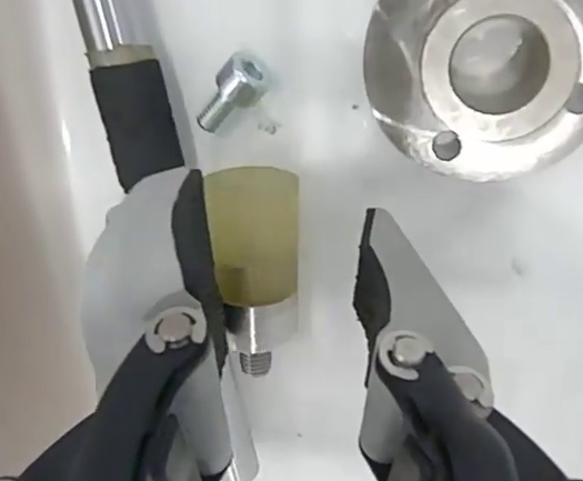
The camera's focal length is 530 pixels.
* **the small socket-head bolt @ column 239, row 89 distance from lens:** 13.9 cm
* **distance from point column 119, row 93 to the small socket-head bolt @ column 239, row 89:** 3.0 cm
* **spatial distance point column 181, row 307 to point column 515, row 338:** 9.7 cm
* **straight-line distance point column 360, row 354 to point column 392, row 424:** 7.5 cm
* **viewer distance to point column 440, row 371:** 8.9 cm
